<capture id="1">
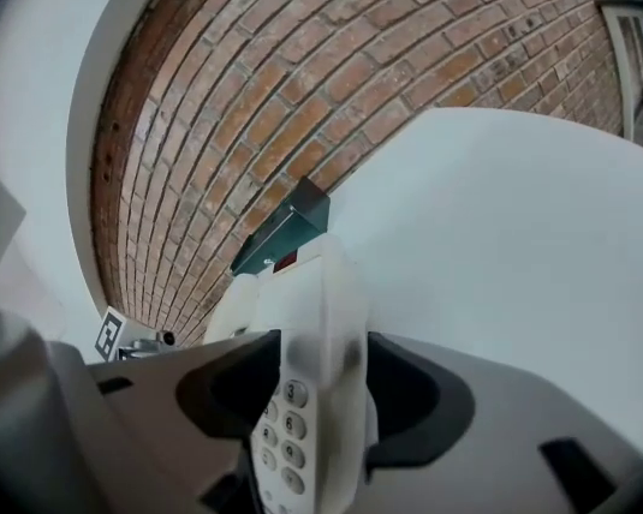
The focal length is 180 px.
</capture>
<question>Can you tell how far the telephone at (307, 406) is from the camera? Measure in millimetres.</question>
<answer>79 millimetres</answer>
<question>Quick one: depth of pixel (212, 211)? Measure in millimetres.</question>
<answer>463 millimetres</answer>
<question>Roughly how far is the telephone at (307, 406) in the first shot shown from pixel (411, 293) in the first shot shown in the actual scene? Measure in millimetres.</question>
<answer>110 millimetres</answer>
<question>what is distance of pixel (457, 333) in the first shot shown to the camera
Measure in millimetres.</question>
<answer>98 millimetres</answer>
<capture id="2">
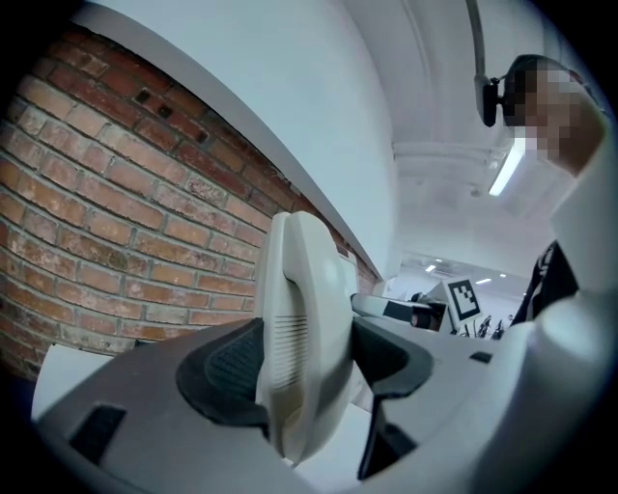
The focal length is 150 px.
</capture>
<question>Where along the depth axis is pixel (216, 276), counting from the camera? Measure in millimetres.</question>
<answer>389 millimetres</answer>
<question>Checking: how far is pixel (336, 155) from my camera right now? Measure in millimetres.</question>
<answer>518 millimetres</answer>
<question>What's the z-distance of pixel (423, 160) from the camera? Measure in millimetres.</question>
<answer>1393 millimetres</answer>
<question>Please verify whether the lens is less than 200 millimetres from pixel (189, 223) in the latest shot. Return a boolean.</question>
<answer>false</answer>
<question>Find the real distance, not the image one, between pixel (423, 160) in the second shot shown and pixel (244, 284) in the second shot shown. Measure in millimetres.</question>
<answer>2241 millimetres</answer>
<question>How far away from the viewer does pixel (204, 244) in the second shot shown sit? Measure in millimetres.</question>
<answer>348 millimetres</answer>
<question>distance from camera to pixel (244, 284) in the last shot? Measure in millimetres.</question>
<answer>473 millimetres</answer>
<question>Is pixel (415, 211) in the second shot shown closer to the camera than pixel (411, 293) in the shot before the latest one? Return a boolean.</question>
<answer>false</answer>
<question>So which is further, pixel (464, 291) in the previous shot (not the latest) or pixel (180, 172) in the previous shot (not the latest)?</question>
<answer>pixel (180, 172) in the previous shot (not the latest)</answer>
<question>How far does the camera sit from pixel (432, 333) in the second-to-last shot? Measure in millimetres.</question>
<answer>111 millimetres</answer>
